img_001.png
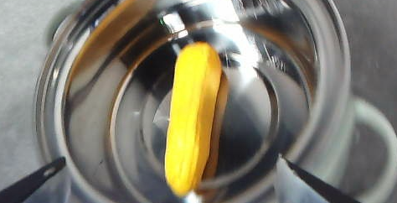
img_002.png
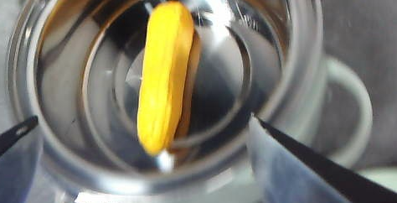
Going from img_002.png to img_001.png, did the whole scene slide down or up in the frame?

Down

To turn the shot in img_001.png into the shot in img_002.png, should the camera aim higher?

No

